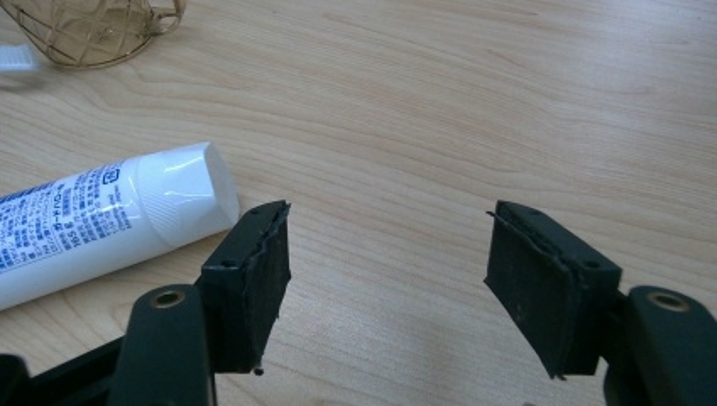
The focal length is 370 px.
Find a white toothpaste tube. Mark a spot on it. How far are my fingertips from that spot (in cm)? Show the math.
Where the fingertips would meet: at (387, 224), depth ≈ 11.2 cm
White toothpaste tube: at (103, 219), depth ≈ 12.8 cm
Ahead = object depth − fingertip depth = 12.8 − 11.2 = 1.6 cm
Right of the fingertips ≈ -9.8 cm
Down from the fingertips ≈ -0.1 cm
Total distance = √(ahead² + right² + down²) = √(1.6² + (-9.8)² + (-0.1)²) = 9.9 cm
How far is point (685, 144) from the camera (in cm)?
19.3
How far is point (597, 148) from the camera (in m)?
0.19
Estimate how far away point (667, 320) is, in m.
0.06
